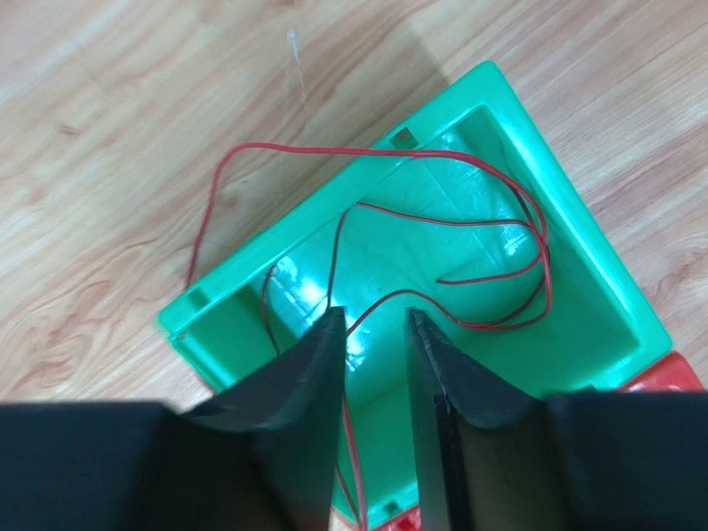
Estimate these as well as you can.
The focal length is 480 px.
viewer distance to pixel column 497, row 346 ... 229 millimeters
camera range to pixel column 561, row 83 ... 209 millimeters
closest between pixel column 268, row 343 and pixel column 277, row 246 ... pixel column 277, row 246
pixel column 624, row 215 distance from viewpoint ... 224 millimeters
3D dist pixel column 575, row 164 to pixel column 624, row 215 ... 36 millimeters
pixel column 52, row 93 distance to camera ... 230 millimeters
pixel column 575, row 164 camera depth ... 219 millimeters
